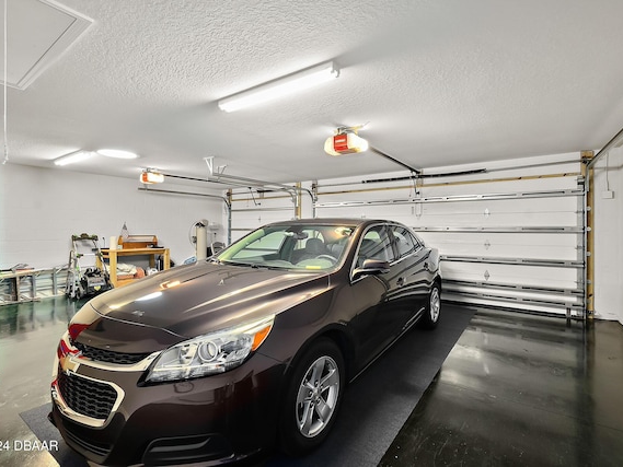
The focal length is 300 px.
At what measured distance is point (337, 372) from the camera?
1900 mm

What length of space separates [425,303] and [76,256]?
21.9 feet

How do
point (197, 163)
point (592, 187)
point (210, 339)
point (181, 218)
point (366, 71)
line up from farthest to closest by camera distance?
1. point (181, 218)
2. point (197, 163)
3. point (592, 187)
4. point (366, 71)
5. point (210, 339)

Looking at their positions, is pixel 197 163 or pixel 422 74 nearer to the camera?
pixel 422 74

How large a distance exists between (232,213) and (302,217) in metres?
2.88

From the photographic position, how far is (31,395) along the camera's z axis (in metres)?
2.45

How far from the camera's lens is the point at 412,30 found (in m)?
1.81

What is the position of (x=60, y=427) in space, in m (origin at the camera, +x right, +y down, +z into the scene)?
(-1.27, 0.98, 1.54)

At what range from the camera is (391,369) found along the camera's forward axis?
9.19 ft

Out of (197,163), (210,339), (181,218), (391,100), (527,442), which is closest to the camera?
(210,339)

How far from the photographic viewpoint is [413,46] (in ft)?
6.45

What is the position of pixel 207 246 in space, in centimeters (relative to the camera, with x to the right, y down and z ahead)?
(-295, 37, 852)

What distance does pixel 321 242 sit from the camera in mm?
2622

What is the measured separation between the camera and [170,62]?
222 centimetres

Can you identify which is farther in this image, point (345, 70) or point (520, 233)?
point (520, 233)

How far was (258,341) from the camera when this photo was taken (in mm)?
1460

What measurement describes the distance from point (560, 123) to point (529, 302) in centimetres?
291

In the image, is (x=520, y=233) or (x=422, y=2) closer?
(x=422, y=2)

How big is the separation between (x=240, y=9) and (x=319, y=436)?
8.21ft

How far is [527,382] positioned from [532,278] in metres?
2.91

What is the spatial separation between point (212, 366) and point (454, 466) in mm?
1481

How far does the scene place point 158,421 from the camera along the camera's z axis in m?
1.28

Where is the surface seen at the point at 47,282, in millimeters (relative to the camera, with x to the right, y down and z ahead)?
(-5484, 1026, 6330)
